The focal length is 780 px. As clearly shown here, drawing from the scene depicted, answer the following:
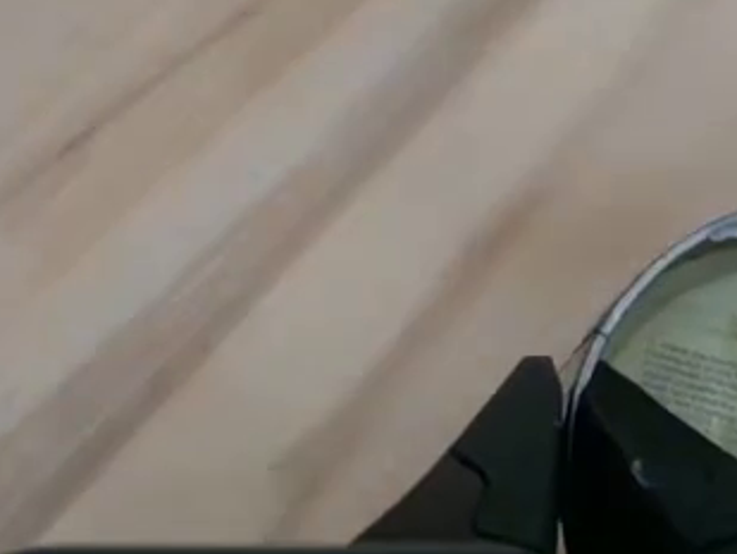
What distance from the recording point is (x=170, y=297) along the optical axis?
0.733 feet

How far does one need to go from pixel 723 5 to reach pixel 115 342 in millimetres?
257

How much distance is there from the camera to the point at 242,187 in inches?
9.35

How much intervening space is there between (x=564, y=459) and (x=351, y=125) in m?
0.182

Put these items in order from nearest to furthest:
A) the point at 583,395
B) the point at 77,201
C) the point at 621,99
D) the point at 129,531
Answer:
the point at 583,395 → the point at 129,531 → the point at 77,201 → the point at 621,99

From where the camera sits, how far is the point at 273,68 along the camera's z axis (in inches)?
9.96

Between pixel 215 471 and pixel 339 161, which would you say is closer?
pixel 215 471

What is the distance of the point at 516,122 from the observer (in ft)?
0.851

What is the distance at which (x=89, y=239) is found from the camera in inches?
8.90

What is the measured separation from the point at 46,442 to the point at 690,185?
0.215 m

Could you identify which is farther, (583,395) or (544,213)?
(544,213)

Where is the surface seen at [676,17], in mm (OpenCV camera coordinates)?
(121, -102, 286)

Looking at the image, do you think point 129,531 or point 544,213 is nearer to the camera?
point 129,531

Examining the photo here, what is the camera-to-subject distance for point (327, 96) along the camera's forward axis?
252 millimetres

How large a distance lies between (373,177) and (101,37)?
93mm

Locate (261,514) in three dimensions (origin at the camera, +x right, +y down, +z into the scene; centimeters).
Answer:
(-2.7, 6.1, 20.8)

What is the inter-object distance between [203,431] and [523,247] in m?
0.110

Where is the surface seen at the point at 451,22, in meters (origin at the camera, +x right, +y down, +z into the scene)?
(0.030, -0.090, 0.269)

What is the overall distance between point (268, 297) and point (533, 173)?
0.096 m

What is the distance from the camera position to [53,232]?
0.739ft

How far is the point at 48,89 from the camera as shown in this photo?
239 mm

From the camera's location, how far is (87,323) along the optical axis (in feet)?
0.717

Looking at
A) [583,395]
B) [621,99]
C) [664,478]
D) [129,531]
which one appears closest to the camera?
[664,478]
